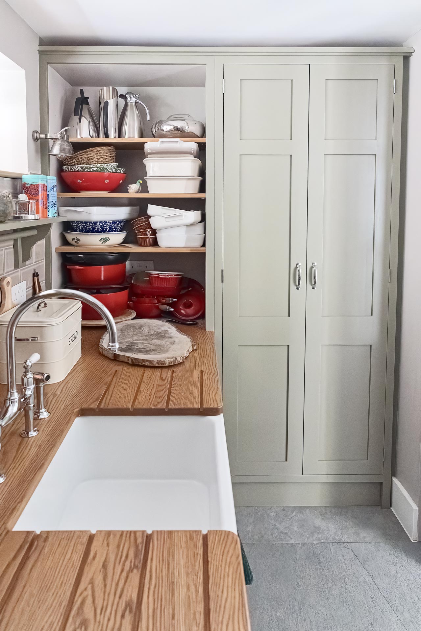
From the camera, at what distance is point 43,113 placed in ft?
8.06

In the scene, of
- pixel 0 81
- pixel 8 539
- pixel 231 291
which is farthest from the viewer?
pixel 231 291

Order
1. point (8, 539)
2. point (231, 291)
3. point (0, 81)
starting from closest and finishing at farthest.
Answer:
point (8, 539), point (0, 81), point (231, 291)

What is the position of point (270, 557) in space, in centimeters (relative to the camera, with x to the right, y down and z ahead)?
(27, 108, 236)

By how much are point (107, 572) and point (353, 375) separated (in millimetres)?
2032

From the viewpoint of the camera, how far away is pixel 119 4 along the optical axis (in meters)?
2.05

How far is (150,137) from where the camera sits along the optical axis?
2.86 metres

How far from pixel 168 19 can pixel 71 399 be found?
1.63m

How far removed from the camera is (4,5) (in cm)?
202

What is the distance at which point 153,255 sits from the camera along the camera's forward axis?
2.95 metres

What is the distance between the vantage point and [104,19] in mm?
2219

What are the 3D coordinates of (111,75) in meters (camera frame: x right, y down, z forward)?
(-0.49, -1.19, 2.63)

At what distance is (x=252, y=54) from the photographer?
2.47 m

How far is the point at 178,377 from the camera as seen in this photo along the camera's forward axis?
1874 millimetres

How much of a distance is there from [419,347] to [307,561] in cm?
109

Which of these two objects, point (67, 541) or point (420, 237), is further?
point (420, 237)

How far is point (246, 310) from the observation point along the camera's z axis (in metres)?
2.64

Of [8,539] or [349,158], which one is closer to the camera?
[8,539]

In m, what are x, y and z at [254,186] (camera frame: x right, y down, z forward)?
(0.21, -0.62, 2.55)

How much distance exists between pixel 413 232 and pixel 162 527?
181 cm

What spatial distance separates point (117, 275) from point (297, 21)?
1397mm

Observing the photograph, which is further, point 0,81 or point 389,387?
point 389,387

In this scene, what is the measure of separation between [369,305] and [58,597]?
84.8 inches
